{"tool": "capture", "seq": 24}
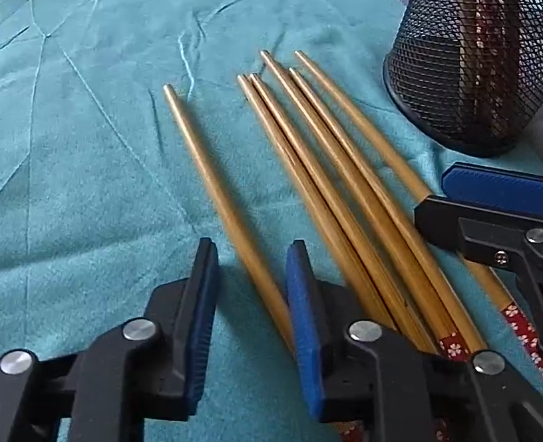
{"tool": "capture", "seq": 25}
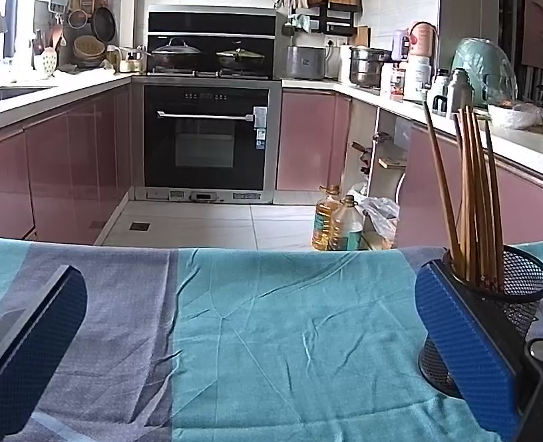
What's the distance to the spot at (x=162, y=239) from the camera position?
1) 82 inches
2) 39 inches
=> 1
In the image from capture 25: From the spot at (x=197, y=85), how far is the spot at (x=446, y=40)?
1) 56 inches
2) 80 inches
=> 1
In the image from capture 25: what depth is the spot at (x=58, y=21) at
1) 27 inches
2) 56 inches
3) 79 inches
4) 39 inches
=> 3
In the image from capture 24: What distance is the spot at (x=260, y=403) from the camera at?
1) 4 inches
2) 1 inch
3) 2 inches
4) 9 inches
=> 1
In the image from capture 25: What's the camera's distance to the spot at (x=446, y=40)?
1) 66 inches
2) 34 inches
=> 1
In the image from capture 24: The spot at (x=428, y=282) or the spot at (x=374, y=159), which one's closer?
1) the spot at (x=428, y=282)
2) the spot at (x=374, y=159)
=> 1
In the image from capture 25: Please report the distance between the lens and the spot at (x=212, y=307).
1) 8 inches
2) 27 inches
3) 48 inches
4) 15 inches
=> 4
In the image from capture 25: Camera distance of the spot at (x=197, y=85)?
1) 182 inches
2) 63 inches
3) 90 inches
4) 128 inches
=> 3
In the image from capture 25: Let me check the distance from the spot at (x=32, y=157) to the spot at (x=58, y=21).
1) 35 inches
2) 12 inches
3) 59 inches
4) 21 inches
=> 3
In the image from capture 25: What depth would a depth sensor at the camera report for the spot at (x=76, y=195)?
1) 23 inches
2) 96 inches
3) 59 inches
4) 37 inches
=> 3
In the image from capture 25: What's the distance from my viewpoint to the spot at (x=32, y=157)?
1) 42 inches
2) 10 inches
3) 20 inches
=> 1
